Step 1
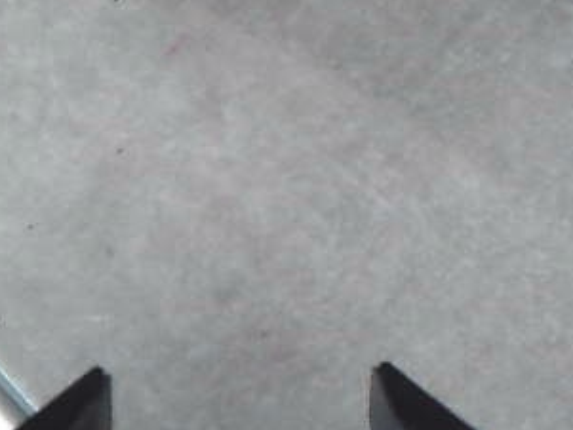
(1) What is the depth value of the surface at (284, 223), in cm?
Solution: 32.5 cm, roughly.
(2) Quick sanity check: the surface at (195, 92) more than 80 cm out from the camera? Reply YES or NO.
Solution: NO
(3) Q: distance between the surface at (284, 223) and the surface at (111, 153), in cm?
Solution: Somewhere around 8.6 cm.
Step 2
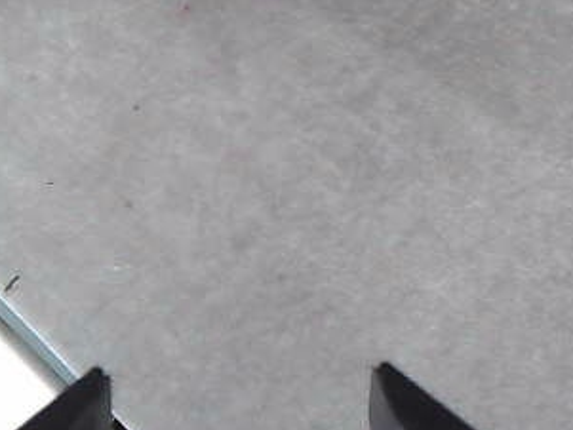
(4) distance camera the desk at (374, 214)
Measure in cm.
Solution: I'd say 31.9 cm.
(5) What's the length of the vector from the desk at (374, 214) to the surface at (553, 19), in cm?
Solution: Close to 9.7 cm.
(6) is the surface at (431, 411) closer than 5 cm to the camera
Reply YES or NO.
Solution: NO
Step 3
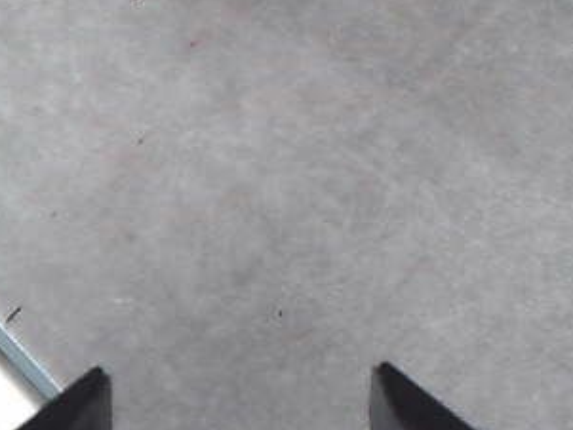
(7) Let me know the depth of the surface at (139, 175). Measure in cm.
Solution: It's roughly 36.5 cm from the lens.
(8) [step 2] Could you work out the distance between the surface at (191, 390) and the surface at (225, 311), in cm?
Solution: Roughly 3.2 cm in a straight line.
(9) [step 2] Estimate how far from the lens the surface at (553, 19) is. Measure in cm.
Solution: Somewhere near 32.2 cm.
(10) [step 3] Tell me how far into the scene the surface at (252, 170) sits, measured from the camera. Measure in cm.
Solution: It's 34.9 cm away.
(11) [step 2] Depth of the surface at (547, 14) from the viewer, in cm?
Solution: Maybe 32.3 cm.
